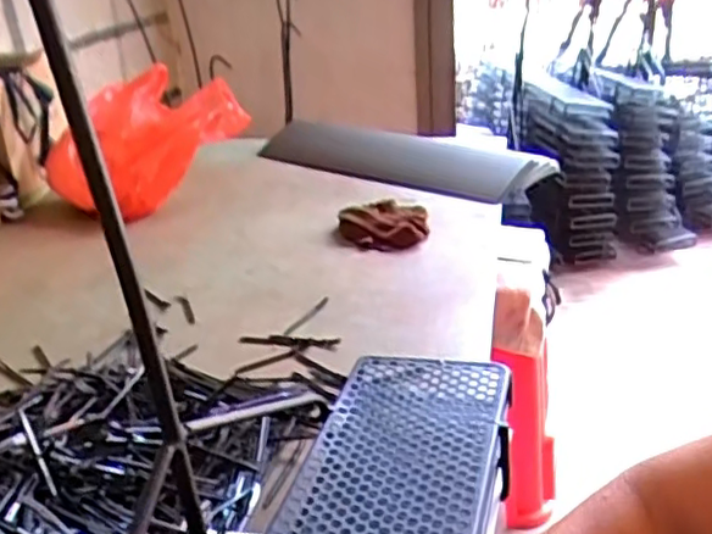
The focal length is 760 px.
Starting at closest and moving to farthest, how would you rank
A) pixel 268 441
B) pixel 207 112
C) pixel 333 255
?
pixel 268 441 → pixel 333 255 → pixel 207 112

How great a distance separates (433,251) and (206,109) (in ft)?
1.453

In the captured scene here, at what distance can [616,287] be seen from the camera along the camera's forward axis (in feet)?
6.863

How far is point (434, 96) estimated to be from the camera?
167.0 centimetres

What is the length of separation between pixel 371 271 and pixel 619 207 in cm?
131.3

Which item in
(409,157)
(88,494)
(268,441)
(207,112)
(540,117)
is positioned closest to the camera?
(88,494)

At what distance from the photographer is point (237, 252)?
3.618 ft

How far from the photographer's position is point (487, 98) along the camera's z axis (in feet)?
6.942

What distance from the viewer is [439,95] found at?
5.420 ft

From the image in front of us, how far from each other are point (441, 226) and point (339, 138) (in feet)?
0.863

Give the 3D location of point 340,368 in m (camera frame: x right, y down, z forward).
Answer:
(-0.017, 0.112, 0.834)

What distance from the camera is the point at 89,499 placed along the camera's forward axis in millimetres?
603

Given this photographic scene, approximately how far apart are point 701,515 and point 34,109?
1.253 m

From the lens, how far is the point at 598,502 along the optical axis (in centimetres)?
33.3

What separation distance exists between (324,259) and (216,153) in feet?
1.469

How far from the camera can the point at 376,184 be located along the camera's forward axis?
1250 mm

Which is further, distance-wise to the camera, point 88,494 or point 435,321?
point 435,321

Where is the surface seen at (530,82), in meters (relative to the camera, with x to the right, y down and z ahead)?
(0.390, -0.412, 1.681)

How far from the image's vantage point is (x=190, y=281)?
104.5 cm

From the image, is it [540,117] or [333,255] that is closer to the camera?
[333,255]

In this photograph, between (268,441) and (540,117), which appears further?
(540,117)

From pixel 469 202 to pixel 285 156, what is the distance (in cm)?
37.5

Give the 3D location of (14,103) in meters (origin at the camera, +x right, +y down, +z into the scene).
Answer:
(-0.566, -0.271, 1.273)
